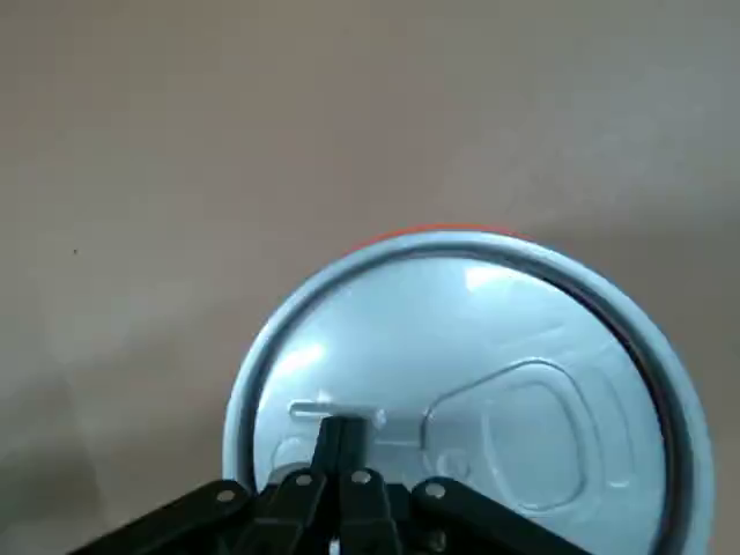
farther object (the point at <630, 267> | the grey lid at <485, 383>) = point at <630, 267>
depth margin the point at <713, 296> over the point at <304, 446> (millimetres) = 169
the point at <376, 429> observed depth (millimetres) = 158
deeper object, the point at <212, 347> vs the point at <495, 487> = point at <212, 347>
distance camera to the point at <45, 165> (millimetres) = 406
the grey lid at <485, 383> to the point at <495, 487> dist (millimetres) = 35
